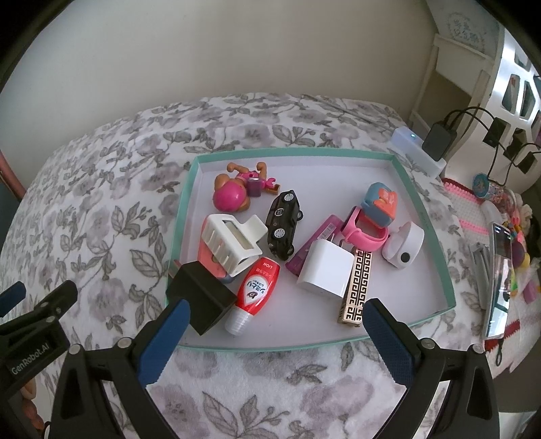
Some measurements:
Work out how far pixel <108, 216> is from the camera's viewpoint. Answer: about 25.1 centimeters
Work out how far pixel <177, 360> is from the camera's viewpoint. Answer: about 16.5 centimeters
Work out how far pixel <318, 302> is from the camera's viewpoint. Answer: about 19.4 centimeters
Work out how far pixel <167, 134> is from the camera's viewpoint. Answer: about 34.1 centimeters
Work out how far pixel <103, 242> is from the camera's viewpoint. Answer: about 22.9 centimeters
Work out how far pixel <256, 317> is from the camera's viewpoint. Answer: about 18.8 centimeters
